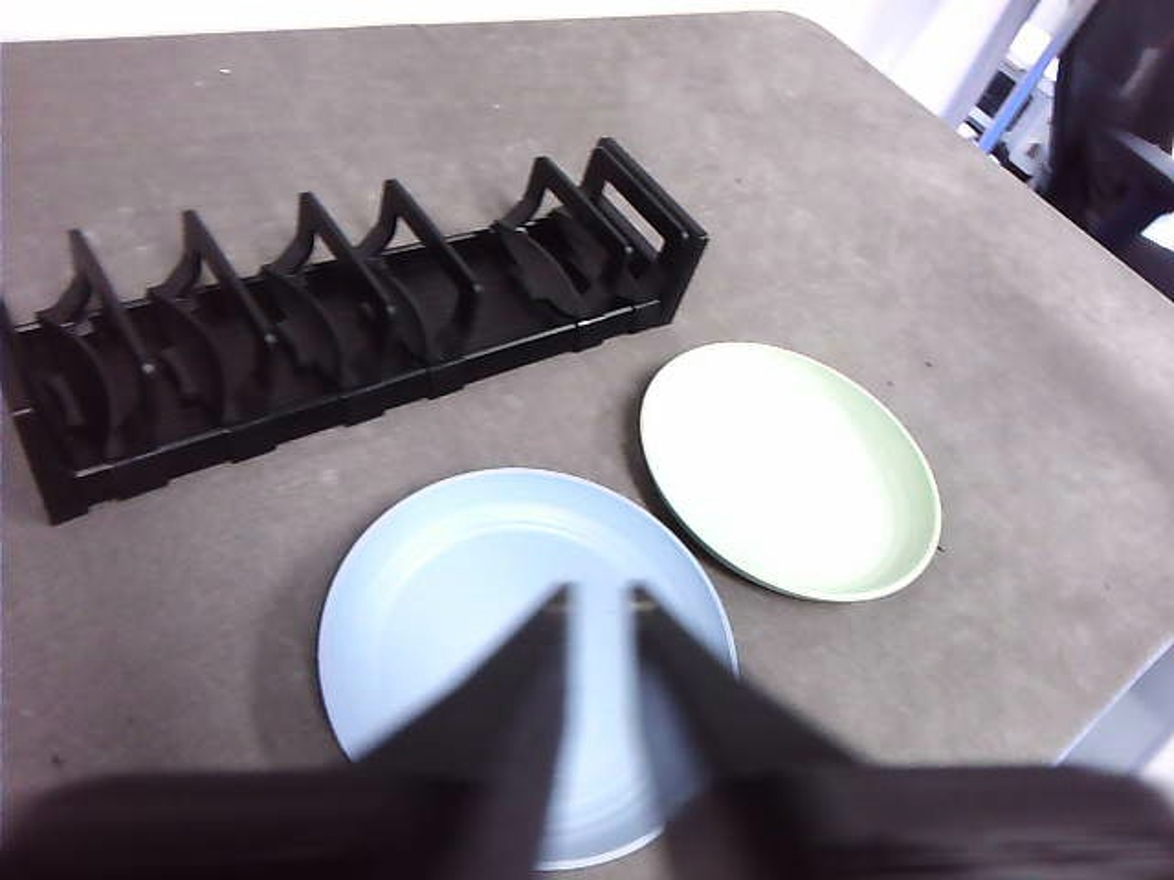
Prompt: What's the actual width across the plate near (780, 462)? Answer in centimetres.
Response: The plate near (780, 462): about 20.1 centimetres.

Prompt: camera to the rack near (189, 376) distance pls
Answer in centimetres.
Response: About 44.4 centimetres.

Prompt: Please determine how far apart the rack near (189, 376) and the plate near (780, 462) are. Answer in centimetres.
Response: Looks like 35.4 centimetres.

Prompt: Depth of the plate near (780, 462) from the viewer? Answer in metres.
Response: The depth is 0.546 metres.

